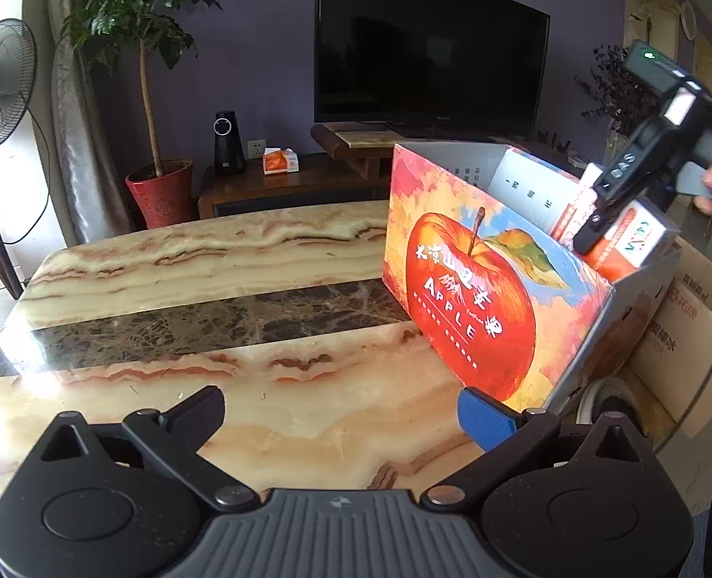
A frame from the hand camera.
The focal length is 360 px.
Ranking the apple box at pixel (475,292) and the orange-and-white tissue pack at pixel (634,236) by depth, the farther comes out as the apple box.
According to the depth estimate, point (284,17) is 115.9 centimetres from the camera.
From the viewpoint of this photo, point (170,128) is 127.9 centimetres away.
